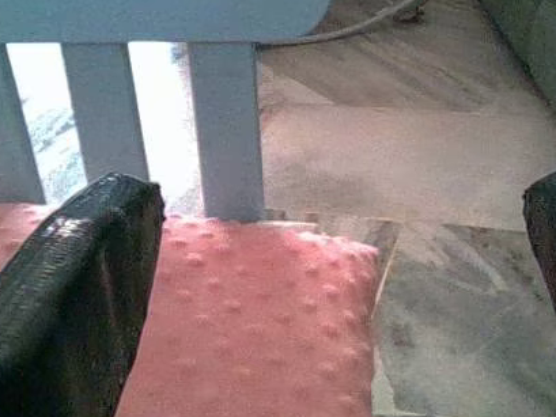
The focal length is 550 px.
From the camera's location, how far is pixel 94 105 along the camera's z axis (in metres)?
0.382

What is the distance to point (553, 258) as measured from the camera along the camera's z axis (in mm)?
91

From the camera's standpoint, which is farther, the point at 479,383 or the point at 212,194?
the point at 479,383

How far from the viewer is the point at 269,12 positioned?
0.325 metres

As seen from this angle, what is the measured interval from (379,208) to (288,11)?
0.590 m

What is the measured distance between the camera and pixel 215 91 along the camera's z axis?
0.357 meters

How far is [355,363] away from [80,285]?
0.256 metres

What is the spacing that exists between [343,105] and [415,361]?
0.544 metres

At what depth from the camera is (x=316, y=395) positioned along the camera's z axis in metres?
0.286

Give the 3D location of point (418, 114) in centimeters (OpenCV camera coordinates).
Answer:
(26.8, -17.9, 103.5)

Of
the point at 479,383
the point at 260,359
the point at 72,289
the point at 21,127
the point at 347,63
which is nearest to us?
the point at 72,289

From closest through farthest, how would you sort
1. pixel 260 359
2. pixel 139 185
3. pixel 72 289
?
1. pixel 72 289
2. pixel 139 185
3. pixel 260 359

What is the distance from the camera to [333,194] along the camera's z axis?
903 millimetres

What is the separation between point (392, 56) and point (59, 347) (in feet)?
3.979

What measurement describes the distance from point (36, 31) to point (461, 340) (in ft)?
1.991

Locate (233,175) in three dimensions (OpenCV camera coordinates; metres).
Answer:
(-0.031, -0.023, 0.385)

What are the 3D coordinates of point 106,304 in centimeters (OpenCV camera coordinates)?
(-2.3, 1.3, 7.8)

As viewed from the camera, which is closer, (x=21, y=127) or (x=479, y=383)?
(x=21, y=127)

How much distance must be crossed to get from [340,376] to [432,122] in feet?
2.636

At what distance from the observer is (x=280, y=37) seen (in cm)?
33.2

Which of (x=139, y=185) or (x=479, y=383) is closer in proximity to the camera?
(x=139, y=185)

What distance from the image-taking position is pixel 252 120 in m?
0.364

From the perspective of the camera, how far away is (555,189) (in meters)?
0.091
